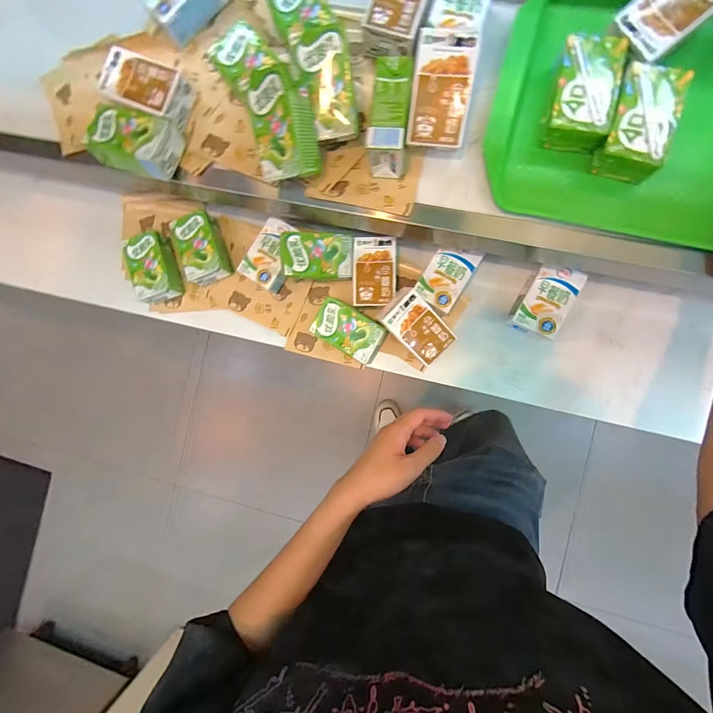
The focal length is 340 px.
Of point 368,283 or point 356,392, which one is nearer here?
point 368,283

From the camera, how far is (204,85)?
18.96 inches

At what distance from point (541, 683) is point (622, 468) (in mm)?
1299

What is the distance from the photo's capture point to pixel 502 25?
0.42 meters

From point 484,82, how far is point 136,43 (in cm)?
49.6

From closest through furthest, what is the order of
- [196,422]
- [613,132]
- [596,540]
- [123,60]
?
1. [613,132]
2. [123,60]
3. [596,540]
4. [196,422]

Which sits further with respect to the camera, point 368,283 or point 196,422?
point 196,422

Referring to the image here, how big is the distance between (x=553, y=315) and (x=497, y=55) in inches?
13.46

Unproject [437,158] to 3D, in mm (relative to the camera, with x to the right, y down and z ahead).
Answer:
(107, -260, 448)

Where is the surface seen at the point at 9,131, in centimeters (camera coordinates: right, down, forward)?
(-55.6, -36.0, 54.6)

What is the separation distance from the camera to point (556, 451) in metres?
1.38

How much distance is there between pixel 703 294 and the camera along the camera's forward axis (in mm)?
494

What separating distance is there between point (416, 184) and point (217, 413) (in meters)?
1.40

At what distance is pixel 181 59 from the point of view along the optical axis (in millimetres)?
492

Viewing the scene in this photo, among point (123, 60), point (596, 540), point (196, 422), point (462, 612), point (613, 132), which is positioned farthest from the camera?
point (196, 422)

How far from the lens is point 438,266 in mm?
516

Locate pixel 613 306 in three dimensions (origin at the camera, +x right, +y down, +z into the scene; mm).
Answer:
(391, -75, 518)

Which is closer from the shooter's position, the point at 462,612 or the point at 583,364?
the point at 462,612

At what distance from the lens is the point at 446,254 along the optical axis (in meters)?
0.51

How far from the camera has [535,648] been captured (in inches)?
10.14

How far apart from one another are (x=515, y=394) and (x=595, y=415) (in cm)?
11.9

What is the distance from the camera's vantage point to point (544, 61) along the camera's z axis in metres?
0.42

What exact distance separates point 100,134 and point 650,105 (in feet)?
2.19
